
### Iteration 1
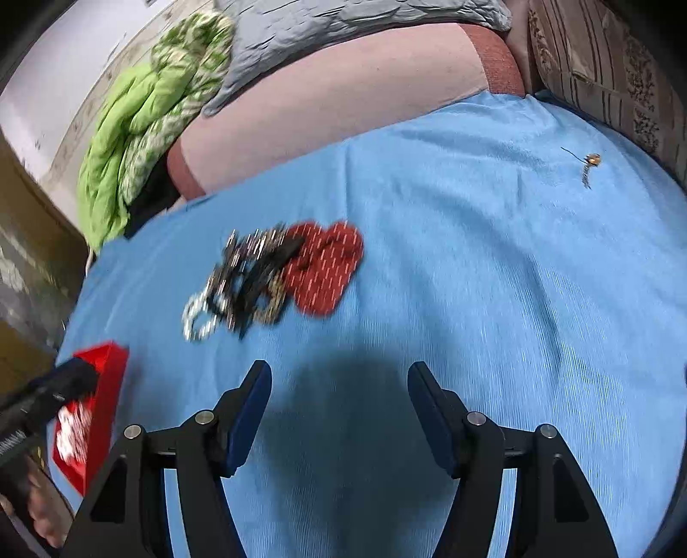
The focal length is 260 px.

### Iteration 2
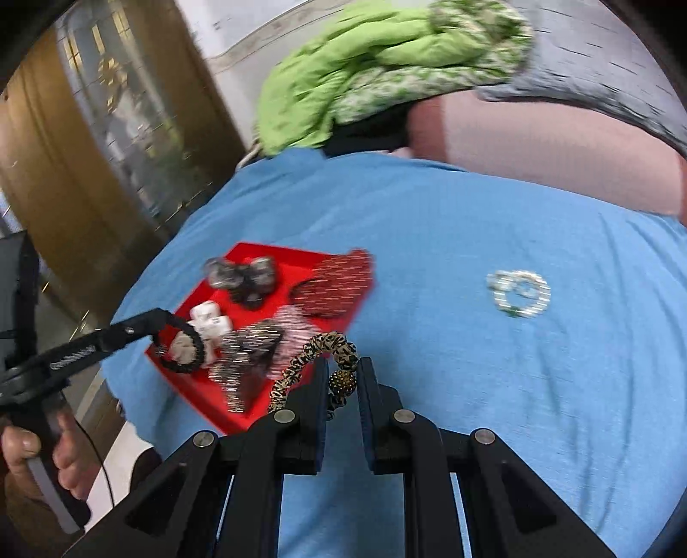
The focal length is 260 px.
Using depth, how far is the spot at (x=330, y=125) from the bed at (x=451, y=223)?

About 48.8 cm

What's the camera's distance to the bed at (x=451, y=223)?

About 35.3 cm

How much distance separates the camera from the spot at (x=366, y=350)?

About 25.9 cm

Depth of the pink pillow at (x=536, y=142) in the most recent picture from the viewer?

About 33.9 cm

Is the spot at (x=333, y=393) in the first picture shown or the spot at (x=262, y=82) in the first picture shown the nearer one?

The spot at (x=333, y=393) in the first picture shown

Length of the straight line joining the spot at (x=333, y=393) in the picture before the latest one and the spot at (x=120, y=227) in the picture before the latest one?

About 80.0 cm

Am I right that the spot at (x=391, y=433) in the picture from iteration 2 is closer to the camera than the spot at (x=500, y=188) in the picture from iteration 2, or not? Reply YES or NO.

YES

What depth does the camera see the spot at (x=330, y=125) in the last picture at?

About 61.8 cm

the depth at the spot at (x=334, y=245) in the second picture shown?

About 38.6 cm

